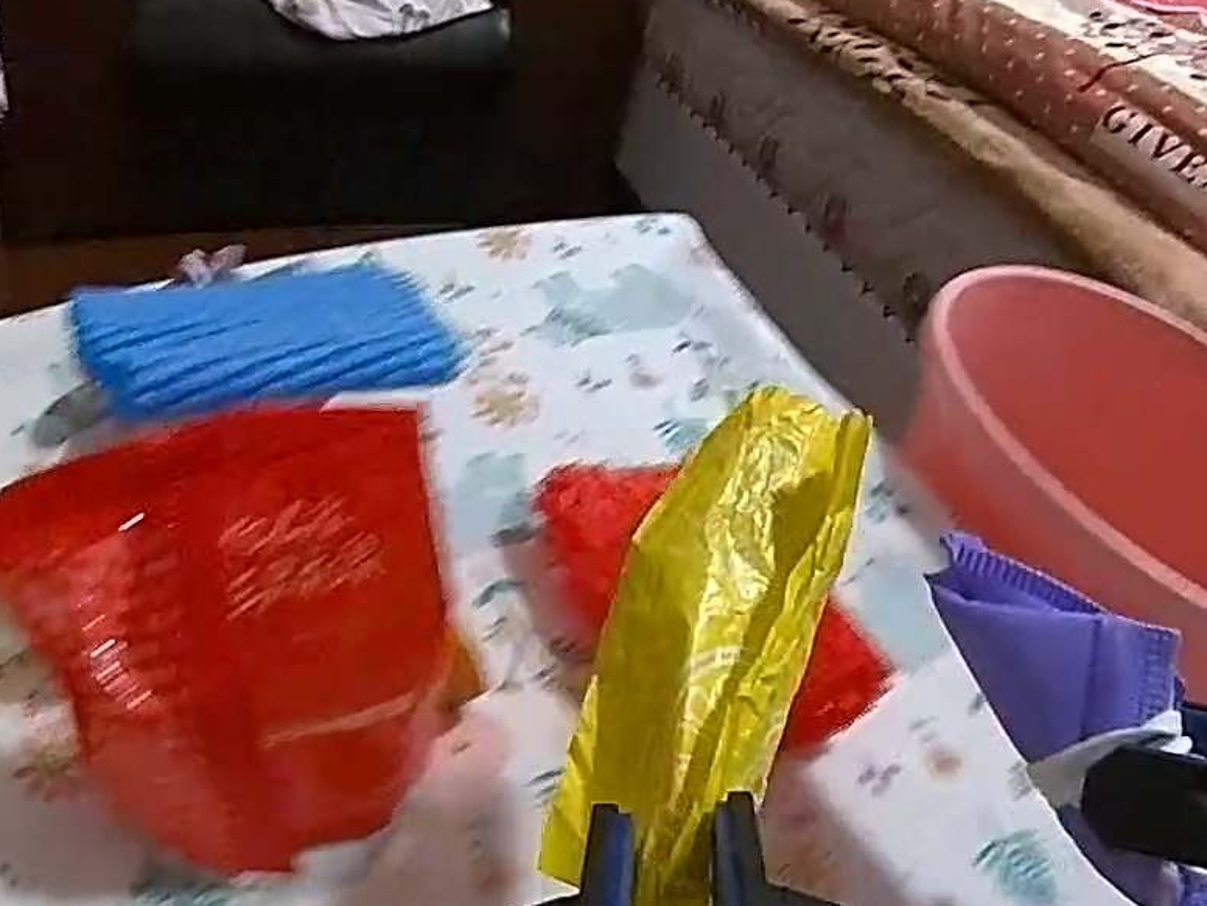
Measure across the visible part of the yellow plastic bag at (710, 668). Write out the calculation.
Physical size ≈ 3.0 cm
Endpoints: (602, 631), (792, 697)
Size in the image = sqrt((792 - 602)^2 + (697 - 631)^2) = 201 px
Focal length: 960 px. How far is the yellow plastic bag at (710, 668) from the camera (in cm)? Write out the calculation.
Distance = focal length * physical size / size in the image = 960 * 3.0 / 201 = 14.3 cm
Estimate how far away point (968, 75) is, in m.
0.747
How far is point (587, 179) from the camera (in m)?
1.349
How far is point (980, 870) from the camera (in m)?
0.213
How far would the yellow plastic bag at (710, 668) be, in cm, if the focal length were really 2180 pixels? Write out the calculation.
Distance = focal length * physical size / size in the image = 2180 * 3.0 / 201 = 32.5 cm
